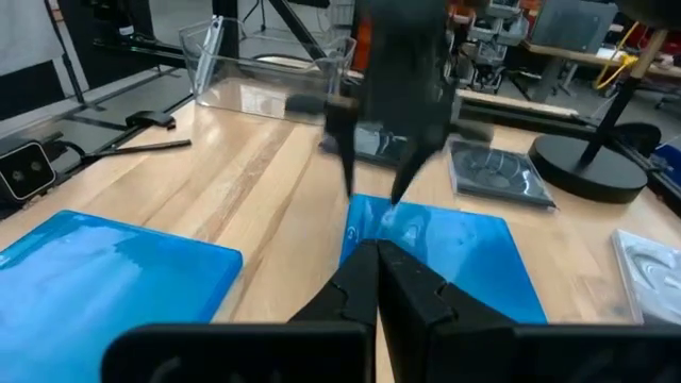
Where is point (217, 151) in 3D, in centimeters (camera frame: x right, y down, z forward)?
(-16.0, -5.4, 44.5)

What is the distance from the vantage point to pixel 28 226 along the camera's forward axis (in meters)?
0.30

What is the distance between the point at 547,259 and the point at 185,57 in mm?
560

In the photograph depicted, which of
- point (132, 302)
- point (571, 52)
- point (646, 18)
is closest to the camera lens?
point (132, 302)

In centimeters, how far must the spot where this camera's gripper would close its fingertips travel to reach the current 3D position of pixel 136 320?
20.1

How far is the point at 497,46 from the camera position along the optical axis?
1.96 m

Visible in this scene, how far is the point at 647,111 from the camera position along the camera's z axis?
10.337ft

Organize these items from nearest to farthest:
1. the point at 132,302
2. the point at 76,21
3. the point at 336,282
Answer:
the point at 336,282
the point at 132,302
the point at 76,21

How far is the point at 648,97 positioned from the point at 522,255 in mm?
4179

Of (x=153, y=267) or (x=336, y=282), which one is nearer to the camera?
(x=336, y=282)

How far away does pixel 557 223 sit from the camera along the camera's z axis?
0.41 m

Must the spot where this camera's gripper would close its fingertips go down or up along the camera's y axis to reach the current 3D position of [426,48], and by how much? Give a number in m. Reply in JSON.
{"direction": "up", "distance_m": 0.125}

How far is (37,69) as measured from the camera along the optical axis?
1.99 m

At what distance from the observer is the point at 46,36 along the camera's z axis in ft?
6.53

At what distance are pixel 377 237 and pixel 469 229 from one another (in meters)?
0.10

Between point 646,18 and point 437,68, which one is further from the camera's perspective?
point 646,18

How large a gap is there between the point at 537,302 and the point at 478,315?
286 mm

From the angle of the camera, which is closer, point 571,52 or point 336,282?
point 336,282

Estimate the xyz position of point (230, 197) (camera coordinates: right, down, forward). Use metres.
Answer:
(-0.120, 0.004, 0.372)

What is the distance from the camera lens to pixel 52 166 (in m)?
0.34

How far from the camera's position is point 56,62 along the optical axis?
2096 mm

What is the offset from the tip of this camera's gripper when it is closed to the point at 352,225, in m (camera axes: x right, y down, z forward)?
(0.000, 0.014, 0.245)

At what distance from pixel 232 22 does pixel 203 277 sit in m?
0.51

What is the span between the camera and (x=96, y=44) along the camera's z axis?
2.223 ft

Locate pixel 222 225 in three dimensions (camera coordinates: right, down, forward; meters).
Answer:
(-0.116, 0.031, 0.337)

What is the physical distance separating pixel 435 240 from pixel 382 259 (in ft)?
0.90

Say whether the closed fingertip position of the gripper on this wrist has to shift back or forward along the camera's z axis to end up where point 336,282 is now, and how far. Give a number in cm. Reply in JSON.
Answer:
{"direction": "back", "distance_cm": 3.5}
